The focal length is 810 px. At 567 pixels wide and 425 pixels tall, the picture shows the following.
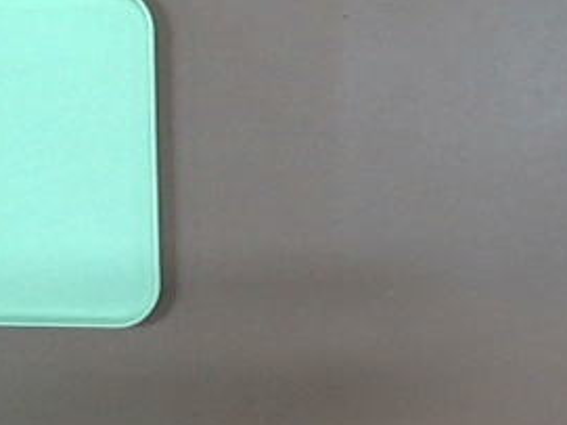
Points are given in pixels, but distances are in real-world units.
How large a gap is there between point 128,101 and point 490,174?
286mm

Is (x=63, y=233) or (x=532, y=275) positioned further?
(x=63, y=233)

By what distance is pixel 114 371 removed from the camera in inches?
27.03

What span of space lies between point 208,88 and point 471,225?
0.230 meters

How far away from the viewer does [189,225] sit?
2.180 ft

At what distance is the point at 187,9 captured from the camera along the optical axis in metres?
0.652

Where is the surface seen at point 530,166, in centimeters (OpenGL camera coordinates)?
(19.0, 3.6, -60.5)

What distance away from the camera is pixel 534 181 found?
0.605 metres

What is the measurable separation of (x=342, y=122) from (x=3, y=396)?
35.9 centimetres

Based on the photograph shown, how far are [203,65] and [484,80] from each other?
21.7 cm

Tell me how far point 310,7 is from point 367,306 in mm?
235

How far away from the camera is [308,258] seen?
647mm

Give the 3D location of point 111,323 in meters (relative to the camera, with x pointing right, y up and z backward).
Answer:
(-0.134, -0.090, -0.678)

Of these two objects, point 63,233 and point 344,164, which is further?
point 63,233

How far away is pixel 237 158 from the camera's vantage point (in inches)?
25.70

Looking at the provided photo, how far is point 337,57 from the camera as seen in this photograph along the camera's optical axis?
2.070ft

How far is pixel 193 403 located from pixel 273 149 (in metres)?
0.216

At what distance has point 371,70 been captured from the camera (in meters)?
0.626

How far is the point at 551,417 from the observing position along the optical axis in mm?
614

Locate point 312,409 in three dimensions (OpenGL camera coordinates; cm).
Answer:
(2.5, -15.9, -65.5)
